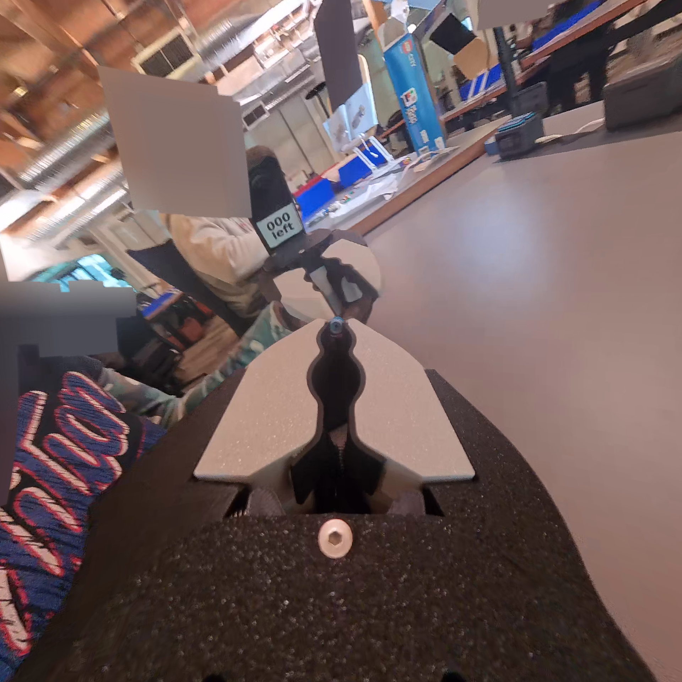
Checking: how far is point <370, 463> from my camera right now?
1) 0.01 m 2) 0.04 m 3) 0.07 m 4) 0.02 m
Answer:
3)
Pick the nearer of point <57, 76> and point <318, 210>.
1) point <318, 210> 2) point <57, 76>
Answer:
1)
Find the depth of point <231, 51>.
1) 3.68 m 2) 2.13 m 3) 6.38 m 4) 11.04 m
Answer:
1)
